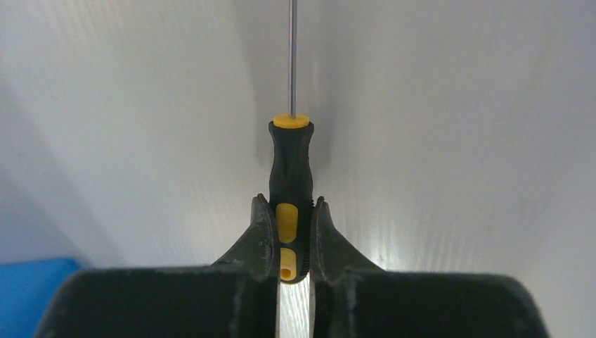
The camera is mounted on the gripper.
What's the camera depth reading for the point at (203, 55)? approximately 12.8 cm
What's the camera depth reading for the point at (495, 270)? approximately 19.3 cm
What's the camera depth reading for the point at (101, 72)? approximately 13.3 cm
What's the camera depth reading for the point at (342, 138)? approximately 14.7 cm
